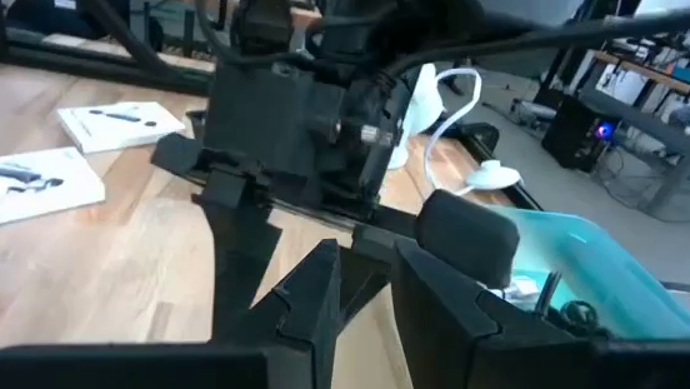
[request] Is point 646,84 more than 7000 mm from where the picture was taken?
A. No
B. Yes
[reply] A
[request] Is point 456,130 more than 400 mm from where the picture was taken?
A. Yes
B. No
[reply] A
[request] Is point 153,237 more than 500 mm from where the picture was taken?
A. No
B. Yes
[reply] A
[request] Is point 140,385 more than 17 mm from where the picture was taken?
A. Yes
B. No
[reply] A
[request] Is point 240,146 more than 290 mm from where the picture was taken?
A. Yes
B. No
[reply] B
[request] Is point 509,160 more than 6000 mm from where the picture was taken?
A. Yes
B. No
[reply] B
